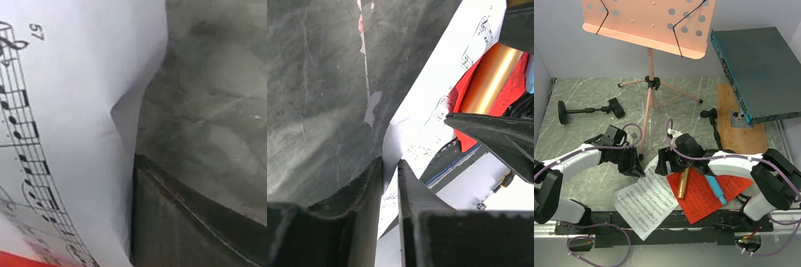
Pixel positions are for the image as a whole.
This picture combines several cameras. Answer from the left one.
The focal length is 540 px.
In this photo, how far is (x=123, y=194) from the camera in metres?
0.132

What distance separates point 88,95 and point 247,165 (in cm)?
6.3

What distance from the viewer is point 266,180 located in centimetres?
16.1

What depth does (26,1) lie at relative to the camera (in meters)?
0.111

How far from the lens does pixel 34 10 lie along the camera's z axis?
0.111 m

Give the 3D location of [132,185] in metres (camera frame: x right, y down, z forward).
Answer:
(-0.001, 0.013, 0.138)

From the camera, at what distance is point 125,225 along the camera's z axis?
0.137 metres

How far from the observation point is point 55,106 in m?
0.118

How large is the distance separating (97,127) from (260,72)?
0.186 ft

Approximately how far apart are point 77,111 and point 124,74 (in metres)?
0.013

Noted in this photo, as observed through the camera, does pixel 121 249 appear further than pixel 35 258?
No

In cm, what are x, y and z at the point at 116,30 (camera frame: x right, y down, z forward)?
(-0.4, -2.1, 11.3)

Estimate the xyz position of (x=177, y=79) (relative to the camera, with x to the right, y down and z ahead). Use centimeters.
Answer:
(1.2, -1.6, 16.2)

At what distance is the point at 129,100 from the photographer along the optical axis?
0.400ft

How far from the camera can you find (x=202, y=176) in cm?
16.6

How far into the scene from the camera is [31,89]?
4.63 inches

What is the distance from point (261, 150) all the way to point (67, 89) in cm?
6.6

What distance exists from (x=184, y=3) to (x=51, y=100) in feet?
0.191

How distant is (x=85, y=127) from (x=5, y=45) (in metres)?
0.025
